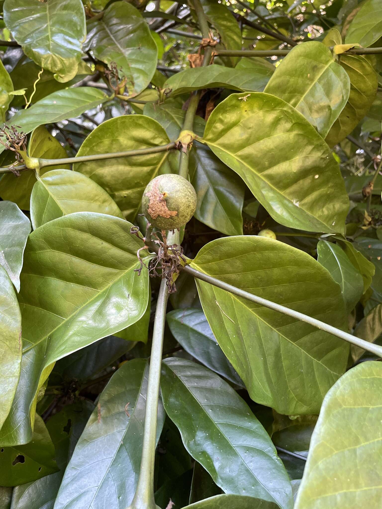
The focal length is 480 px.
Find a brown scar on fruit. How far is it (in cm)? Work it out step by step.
Position in the image: (158, 203)
Edge pixels: (153, 184), (164, 217)
Apparent size = √((164 - 153)² + (217 - 184)²) = 35 px
Actual size ≈ 2.5 cm
Depth = focal length × actual size / apparent size = 480 × 2.5 / 35 = 34.3 cm
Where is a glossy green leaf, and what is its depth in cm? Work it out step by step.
Position in the image: (269, 333)
Edge pixels: (232, 237), (317, 411)
Apparent size = √((317 - 232)² + (411 - 237)²) = 194 px
Actual size ≈ 15.2 cm
Depth = focal length × actual size / apparent size = 480 × 15.2 / 194 = 37.6 cm
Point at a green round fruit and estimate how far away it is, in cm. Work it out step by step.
Position in the image: (169, 201)
Edge pixels: (157, 227), (179, 175)
Apparent size = √((179 - 157)² + (227 - 175)²) = 56 px
Actual size ≈ 4.1 cm
Depth = focal length × actual size / apparent size = 480 × 4.1 / 56 = 35.1 cm
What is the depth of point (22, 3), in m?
0.501
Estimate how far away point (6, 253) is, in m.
0.368
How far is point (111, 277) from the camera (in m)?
0.376
